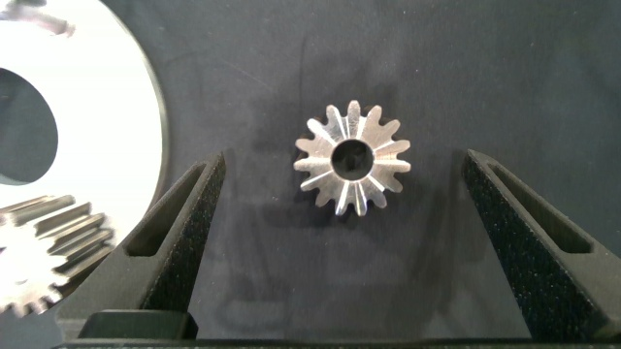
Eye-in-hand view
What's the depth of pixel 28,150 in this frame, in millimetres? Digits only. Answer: 142
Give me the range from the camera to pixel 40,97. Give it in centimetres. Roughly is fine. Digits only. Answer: 14
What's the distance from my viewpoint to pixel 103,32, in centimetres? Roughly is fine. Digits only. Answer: 12
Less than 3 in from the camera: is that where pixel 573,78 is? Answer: no
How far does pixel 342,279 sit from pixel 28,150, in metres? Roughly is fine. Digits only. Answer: 0.16
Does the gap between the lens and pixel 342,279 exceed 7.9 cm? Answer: yes
